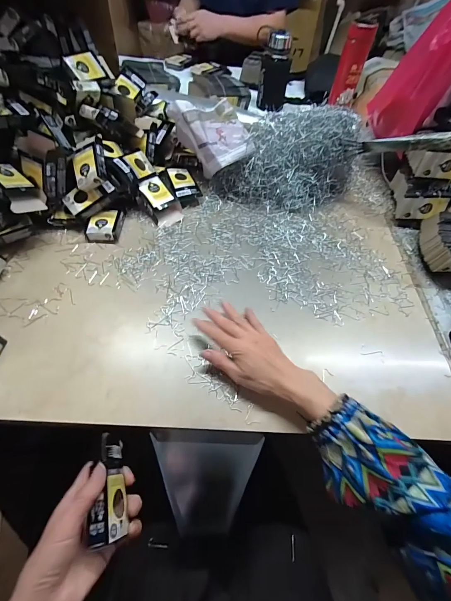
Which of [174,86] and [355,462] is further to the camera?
[174,86]

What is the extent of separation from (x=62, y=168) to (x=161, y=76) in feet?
1.69

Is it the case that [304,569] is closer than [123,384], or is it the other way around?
[123,384]

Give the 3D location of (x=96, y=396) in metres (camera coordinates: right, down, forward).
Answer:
(-0.172, 0.128, 0.385)

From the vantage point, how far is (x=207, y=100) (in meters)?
0.77

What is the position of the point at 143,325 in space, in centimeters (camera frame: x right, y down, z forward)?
(-12.7, 3.9, 44.4)

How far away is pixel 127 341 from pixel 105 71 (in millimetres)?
550

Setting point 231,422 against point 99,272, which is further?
point 99,272

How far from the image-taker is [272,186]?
594 millimetres

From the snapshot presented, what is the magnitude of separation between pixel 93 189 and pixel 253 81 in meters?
0.74

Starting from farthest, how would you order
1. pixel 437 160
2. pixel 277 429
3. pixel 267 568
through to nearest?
pixel 437 160 > pixel 267 568 > pixel 277 429

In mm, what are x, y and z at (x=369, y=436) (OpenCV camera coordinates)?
(150, 142, 301)

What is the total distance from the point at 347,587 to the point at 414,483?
3.001 ft

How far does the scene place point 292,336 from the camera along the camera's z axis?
455 mm

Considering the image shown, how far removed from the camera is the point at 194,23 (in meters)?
1.00

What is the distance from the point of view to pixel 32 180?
0.49 metres

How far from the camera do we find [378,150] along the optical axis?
551 mm

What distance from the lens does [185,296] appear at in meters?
0.48

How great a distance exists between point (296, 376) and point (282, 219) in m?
0.35

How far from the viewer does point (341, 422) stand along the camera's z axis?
316 mm

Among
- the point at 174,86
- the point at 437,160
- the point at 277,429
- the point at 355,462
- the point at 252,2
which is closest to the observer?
the point at 355,462

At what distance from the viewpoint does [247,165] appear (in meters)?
0.58

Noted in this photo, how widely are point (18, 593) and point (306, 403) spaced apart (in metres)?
0.32
